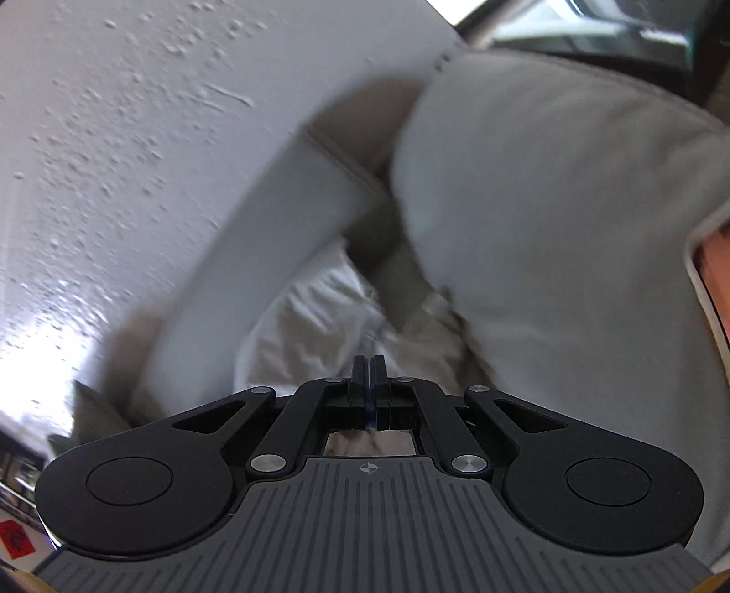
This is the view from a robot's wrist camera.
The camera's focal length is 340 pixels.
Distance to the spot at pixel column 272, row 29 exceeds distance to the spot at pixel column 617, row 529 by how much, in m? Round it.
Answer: 0.42 m
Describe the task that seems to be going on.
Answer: The gripper seems to be reaching for a light piece of fabric lying on a grey padded surface.
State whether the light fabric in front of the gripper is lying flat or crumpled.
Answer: The light fabric is crumpled.
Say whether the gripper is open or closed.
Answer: Nearly or fully closed
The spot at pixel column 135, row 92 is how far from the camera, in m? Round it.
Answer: 0.44 m
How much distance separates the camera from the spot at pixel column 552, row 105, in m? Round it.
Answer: 0.27 m
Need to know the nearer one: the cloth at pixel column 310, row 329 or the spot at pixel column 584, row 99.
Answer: the spot at pixel column 584, row 99
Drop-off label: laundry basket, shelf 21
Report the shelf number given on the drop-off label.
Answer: The label gives shelf 21.
